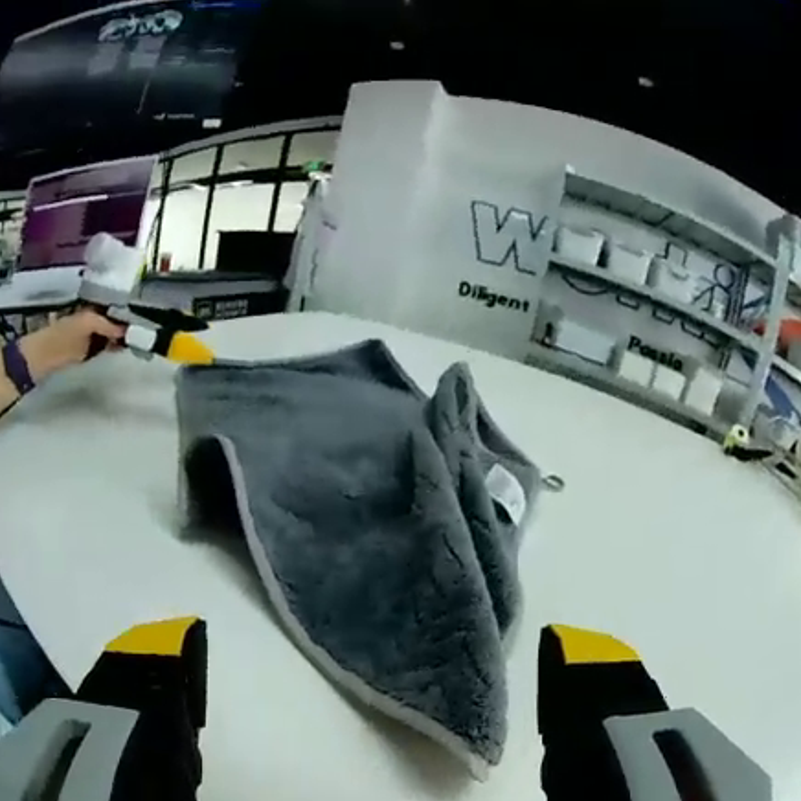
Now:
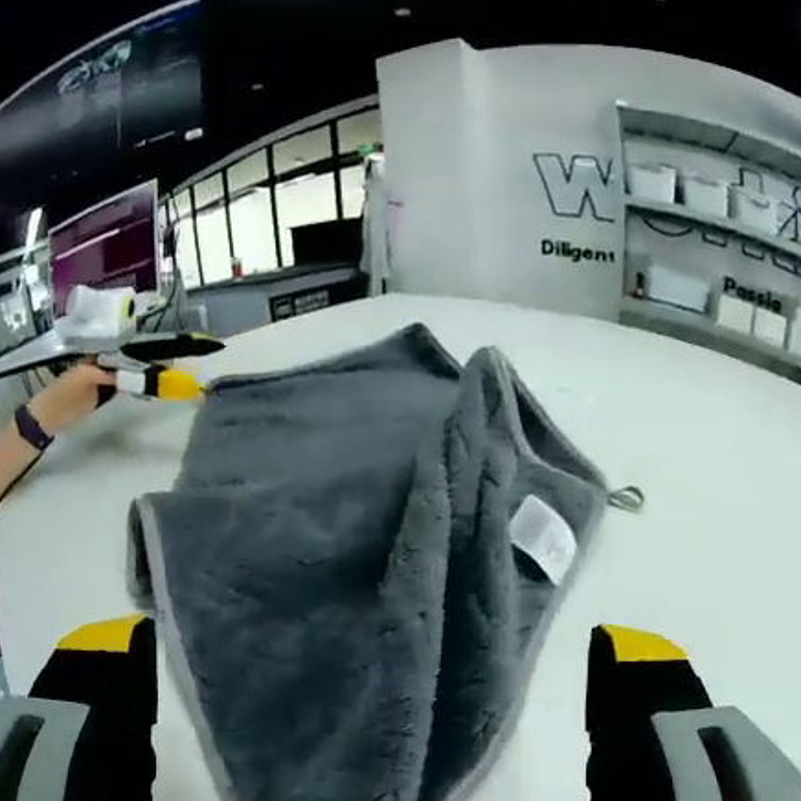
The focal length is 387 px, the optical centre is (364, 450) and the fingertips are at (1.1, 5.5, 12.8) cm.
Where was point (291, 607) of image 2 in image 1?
[343, 530]
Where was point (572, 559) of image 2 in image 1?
[523, 514]
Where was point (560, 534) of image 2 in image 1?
[518, 493]
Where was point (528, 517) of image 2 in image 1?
[496, 478]
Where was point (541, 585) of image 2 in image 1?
[507, 524]
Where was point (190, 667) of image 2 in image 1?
[275, 575]
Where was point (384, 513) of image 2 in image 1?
[394, 470]
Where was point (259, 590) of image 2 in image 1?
[312, 517]
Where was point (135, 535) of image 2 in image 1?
[187, 470]
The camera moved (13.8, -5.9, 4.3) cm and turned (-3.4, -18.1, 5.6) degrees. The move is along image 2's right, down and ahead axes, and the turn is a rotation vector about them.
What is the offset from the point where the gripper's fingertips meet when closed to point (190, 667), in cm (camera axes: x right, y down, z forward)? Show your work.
In image 1: (275, 575)
Lens distortion: too large to triangulate
Depth: about 17.6 cm
Right of the camera: about -9.8 cm
Down from the camera: about 12.2 cm
From the fingertips = (right, down, depth) - fingertips = (-9.8, 12.2, 17.6) - (1.1, 5.5, 12.8) = (-10.9, 6.7, 4.8) cm
Between the fingers? no
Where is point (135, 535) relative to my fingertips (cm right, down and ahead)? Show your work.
In image 1: (187, 470)
Lens distortion: too large to triangulate
Depth: about 26.8 cm
Right of the camera: about -18.6 cm
Down from the camera: about 6.9 cm
From the fingertips = (right, down, depth) - fingertips = (-18.6, 6.9, 26.8) - (1.1, 5.5, 12.8) = (-19.7, 1.4, 14.0) cm
Between the fingers? no
